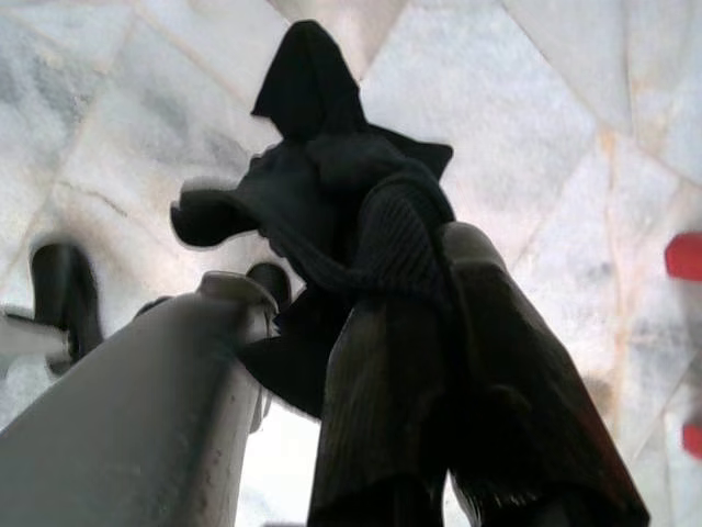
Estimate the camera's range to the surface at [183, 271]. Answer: About 60.1 cm.
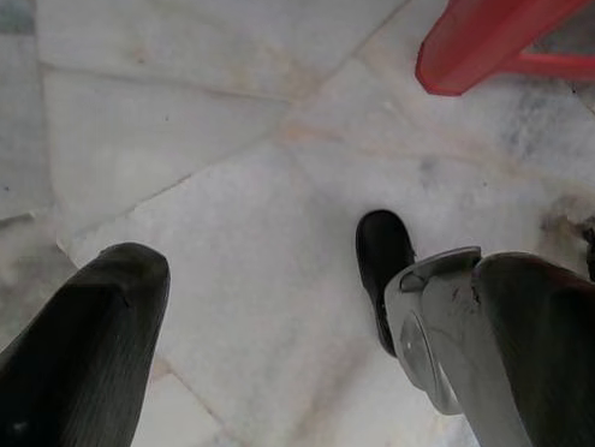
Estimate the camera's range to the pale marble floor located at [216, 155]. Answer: About 64.6 cm.
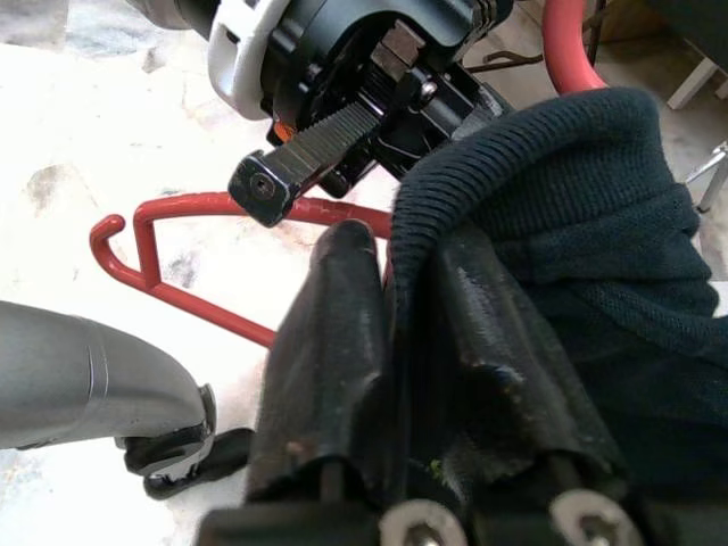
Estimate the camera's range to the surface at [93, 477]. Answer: About 66.7 cm.
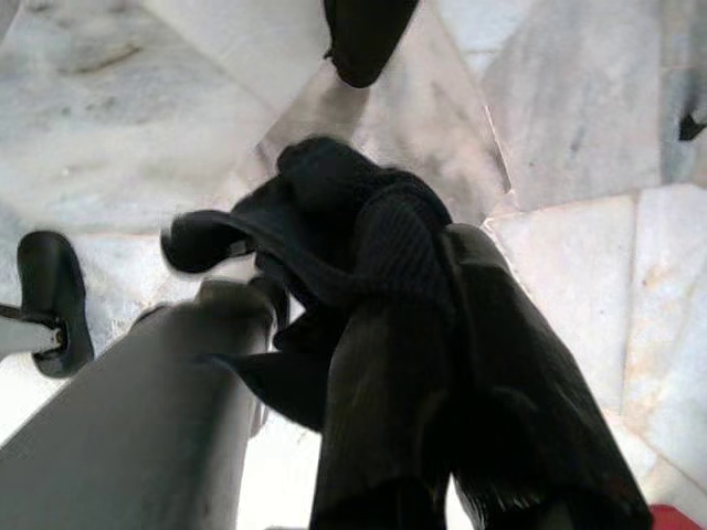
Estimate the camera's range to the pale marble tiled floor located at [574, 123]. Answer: About 65.0 cm.
